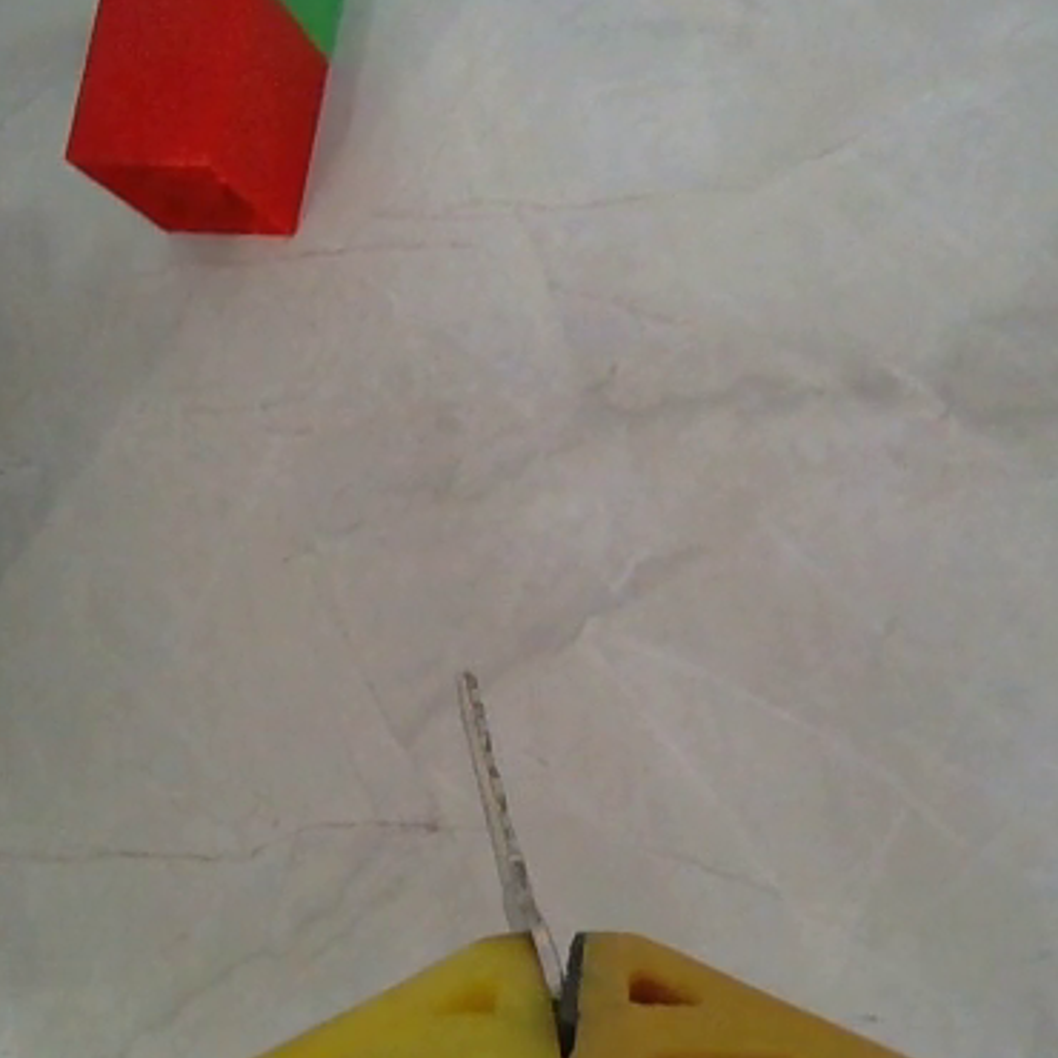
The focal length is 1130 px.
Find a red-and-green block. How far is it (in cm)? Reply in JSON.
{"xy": [213, 61], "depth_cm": 20.0}
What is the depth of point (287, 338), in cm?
22.4
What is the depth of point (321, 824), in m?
0.21
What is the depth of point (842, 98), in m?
0.20
